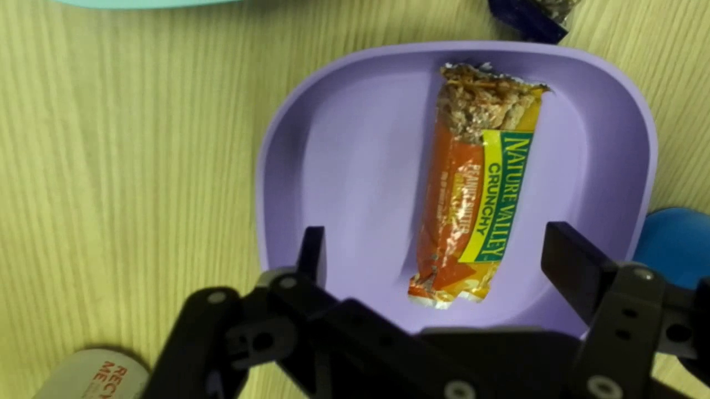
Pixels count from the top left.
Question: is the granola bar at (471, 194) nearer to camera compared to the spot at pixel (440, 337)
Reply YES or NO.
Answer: NO

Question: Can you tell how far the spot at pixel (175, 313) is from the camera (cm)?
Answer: Close to 24.7 cm.

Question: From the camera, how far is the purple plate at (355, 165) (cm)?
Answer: Roughly 21.2 cm.

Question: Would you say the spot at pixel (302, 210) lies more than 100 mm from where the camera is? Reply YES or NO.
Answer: YES

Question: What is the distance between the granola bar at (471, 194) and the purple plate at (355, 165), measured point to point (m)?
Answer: I'd say 0.061 m.

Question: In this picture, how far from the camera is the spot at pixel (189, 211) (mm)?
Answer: Roughly 220 mm from the viewpoint.

